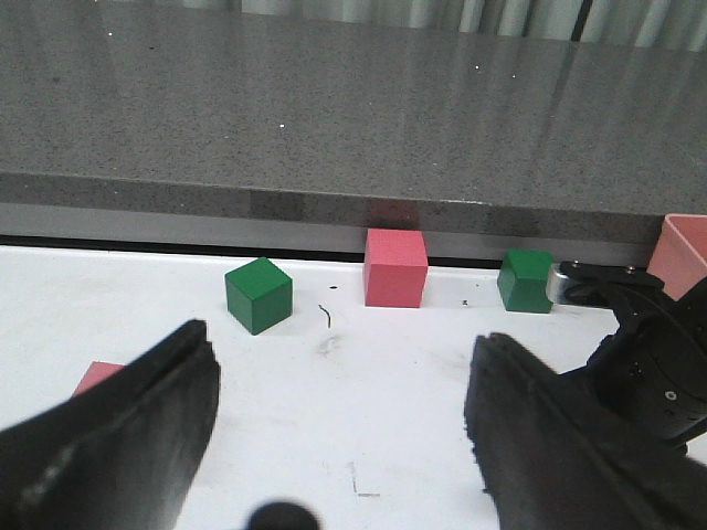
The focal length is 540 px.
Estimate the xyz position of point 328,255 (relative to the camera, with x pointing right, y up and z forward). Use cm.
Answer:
(-3.0, -1.8, 63.1)

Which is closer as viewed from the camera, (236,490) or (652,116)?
(236,490)

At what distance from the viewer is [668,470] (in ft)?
0.226

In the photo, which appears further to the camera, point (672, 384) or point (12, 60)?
point (12, 60)

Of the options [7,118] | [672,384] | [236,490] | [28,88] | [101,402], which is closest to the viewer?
[101,402]

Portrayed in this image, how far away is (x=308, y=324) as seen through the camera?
0.549 m

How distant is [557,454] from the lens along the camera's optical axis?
3.26 inches

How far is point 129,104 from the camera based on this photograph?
0.702 m

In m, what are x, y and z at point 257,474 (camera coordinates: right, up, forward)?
(-0.073, -0.177, 0.414)

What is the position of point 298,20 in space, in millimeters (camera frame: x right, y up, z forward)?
(-108, 430, 1065)

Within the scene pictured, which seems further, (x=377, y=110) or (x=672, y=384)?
(x=377, y=110)

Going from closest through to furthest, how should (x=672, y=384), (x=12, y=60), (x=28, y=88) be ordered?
(x=672, y=384) < (x=28, y=88) < (x=12, y=60)

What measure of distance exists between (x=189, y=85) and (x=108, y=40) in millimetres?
230

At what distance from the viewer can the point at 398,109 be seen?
76.4 cm

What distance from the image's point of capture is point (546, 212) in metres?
0.591

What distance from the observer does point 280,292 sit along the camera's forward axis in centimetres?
52.3

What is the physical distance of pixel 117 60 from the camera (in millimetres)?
819

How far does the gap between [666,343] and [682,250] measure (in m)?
0.296

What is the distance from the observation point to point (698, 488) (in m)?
0.065

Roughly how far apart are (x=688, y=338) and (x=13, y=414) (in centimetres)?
48.5

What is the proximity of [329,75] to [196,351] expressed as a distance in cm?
79.8

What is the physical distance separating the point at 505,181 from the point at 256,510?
0.426m

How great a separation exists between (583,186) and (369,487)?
0.419 m
